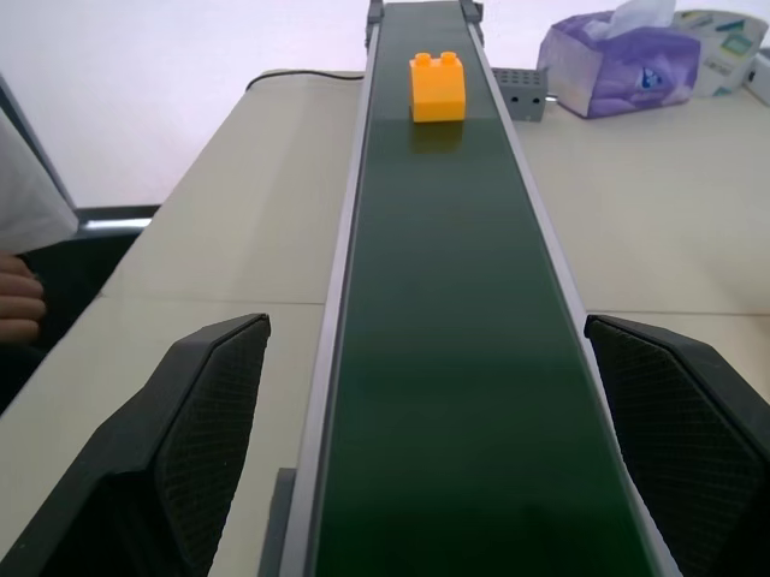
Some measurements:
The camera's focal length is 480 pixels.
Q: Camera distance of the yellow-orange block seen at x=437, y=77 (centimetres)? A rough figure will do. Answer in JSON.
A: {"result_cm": 27}
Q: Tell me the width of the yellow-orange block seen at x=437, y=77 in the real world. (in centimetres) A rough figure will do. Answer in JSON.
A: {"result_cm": 3}
